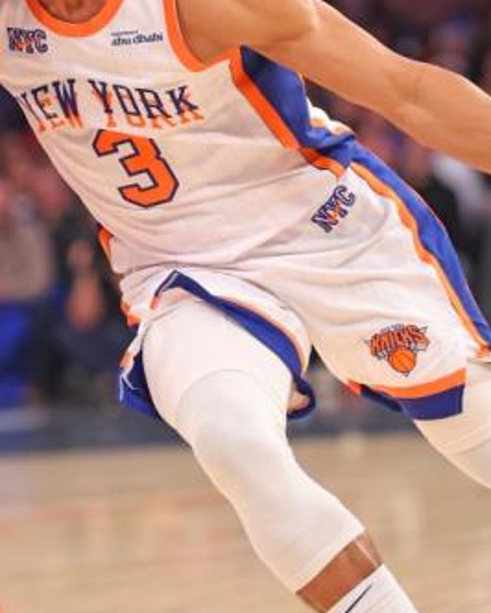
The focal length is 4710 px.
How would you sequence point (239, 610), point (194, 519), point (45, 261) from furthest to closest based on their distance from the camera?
point (45, 261) → point (194, 519) → point (239, 610)

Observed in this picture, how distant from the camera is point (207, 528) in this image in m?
16.3

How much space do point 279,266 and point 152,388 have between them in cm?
41

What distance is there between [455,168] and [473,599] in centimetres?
1384

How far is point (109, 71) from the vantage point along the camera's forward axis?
8727mm

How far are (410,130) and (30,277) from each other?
18.7m

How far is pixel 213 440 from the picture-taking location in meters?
8.09

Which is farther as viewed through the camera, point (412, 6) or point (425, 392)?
point (412, 6)

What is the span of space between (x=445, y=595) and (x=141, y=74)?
420cm

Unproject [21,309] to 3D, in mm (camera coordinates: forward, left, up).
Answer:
(27164, 1295, -16)

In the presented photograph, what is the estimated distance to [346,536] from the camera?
8142 millimetres

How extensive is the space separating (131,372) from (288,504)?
2.69ft

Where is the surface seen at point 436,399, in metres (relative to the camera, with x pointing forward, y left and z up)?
(8.82, -0.36, -0.17)

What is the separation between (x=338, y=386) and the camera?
86.5ft

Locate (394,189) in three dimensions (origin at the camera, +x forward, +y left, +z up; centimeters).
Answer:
(928, -29, 23)

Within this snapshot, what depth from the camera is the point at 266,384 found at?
842 cm

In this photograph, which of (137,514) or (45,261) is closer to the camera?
(137,514)

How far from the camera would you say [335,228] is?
9.02 meters

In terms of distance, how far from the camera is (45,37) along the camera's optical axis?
8818 millimetres

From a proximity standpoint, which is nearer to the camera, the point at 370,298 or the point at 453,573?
the point at 370,298

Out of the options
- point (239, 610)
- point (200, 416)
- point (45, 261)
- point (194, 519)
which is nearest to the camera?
point (200, 416)

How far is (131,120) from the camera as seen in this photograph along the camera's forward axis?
8.79 meters

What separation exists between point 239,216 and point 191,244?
0.35ft
